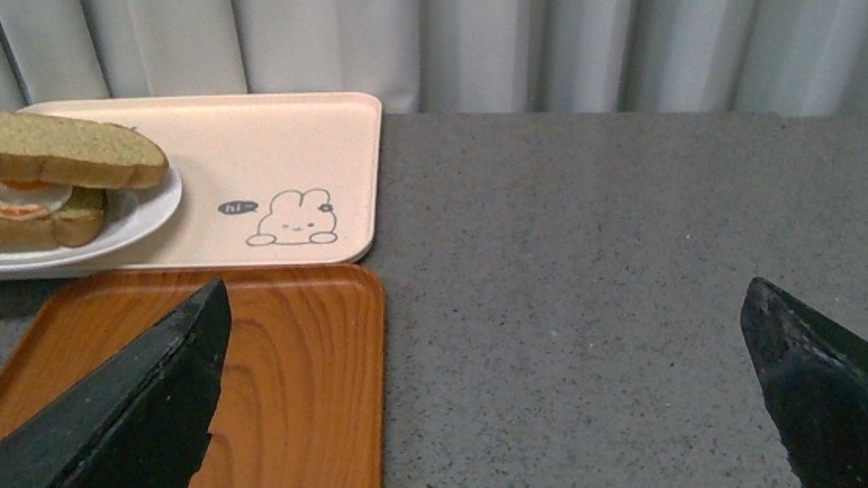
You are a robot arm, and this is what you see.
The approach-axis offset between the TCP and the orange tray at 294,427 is 13.9 cm.
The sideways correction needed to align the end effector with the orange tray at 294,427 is 7.8 cm to the left.
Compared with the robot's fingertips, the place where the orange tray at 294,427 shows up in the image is lower.
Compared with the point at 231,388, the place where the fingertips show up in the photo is higher.
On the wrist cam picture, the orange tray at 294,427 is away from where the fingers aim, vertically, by 22.6 cm down.
